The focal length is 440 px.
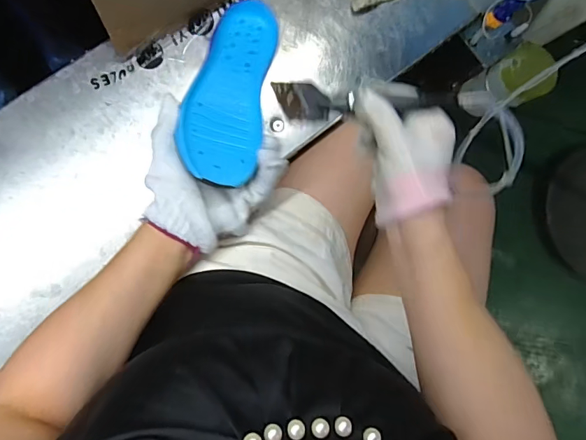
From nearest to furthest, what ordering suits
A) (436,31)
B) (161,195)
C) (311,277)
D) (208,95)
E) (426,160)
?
(426,160), (161,195), (208,95), (311,277), (436,31)

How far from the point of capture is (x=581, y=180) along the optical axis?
1276 millimetres

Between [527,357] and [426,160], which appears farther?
[527,357]

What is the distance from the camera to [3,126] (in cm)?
46.7

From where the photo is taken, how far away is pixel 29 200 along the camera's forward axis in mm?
472

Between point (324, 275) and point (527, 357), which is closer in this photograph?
point (324, 275)

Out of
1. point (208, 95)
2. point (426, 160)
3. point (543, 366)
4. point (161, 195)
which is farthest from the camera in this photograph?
point (543, 366)

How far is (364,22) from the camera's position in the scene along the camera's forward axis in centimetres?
54.9

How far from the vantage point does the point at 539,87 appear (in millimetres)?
632

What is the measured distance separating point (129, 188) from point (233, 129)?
15.0 cm

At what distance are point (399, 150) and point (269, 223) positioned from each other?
198 mm

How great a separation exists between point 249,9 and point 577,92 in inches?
39.95

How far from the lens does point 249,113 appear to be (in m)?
0.458

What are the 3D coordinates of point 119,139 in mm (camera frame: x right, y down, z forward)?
(-203, -93, 490)

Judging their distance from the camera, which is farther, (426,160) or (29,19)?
(29,19)

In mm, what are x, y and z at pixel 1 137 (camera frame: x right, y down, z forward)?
(-330, -93, 466)

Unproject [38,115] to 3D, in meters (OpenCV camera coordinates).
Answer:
(-0.291, -0.119, 0.472)

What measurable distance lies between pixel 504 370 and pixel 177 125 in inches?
13.71

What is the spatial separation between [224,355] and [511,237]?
1230mm

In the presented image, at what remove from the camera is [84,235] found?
48.8 centimetres

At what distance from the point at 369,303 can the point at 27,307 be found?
0.399 meters

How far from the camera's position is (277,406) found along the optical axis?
27.0cm

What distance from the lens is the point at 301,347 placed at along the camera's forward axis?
0.325 metres
